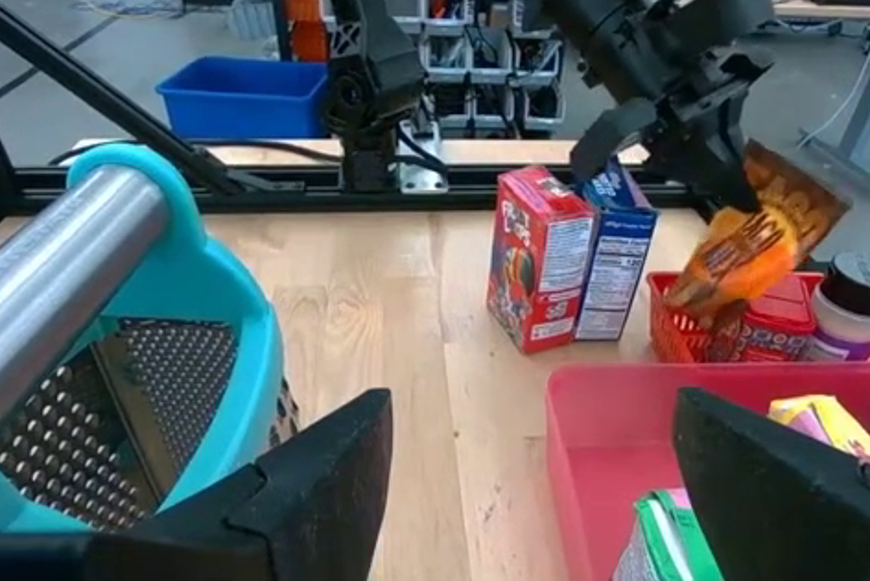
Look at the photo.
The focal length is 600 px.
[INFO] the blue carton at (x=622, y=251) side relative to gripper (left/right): right
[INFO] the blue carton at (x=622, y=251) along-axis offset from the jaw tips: 0.318 meters
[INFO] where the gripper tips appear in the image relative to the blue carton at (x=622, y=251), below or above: below
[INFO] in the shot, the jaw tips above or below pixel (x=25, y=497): above
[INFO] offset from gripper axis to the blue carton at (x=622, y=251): right 0.095 meters and down 0.056 meters
